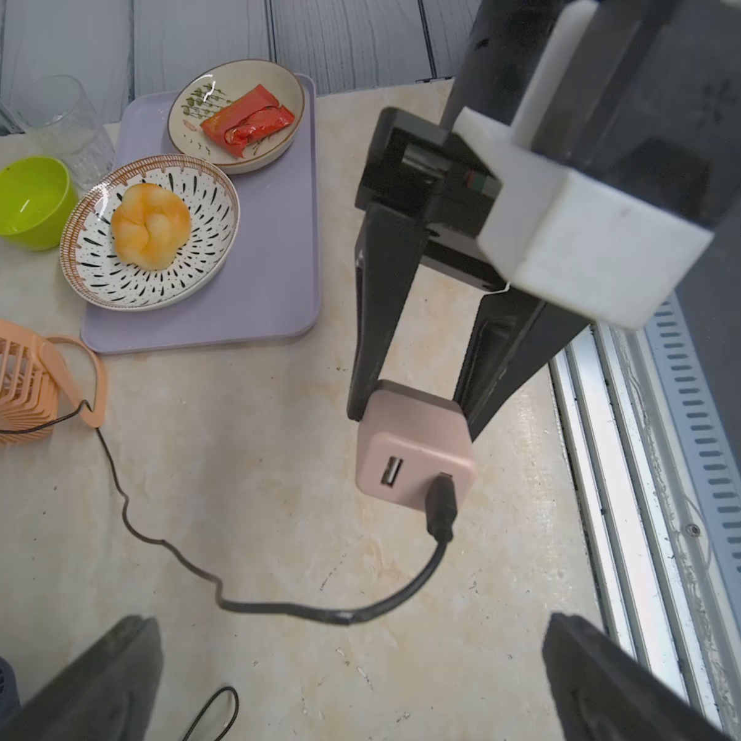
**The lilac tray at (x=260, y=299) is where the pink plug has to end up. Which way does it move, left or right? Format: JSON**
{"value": "left"}

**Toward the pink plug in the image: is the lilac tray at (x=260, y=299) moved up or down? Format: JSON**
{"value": "down"}

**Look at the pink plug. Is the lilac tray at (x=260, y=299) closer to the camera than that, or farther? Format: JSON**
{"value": "farther"}

